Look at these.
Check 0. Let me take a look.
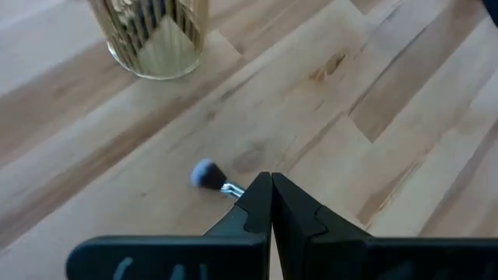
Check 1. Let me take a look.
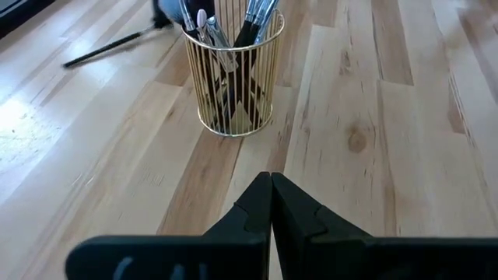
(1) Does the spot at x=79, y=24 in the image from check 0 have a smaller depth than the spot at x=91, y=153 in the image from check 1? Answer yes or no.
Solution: yes
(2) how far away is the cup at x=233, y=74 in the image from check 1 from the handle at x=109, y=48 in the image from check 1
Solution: 0.222 meters
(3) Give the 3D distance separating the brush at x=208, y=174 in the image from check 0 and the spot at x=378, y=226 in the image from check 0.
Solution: 0.154 meters
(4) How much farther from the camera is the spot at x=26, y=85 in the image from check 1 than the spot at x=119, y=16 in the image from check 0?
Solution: 0.132 meters
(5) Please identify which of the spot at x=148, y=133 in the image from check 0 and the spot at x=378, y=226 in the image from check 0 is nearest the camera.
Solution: the spot at x=148, y=133 in the image from check 0
